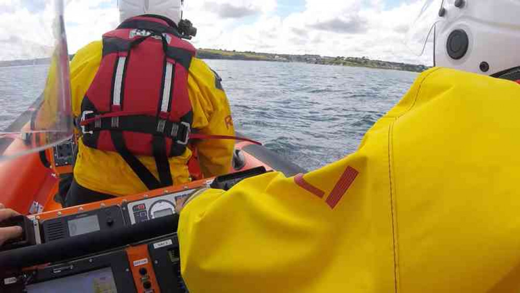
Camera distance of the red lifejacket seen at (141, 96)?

176.5 cm

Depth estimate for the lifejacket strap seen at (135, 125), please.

177.6 cm

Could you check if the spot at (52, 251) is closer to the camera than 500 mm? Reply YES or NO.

NO

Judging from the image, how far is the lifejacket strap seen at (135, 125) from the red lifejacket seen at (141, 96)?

8.5 cm

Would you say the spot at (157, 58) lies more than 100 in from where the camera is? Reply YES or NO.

NO

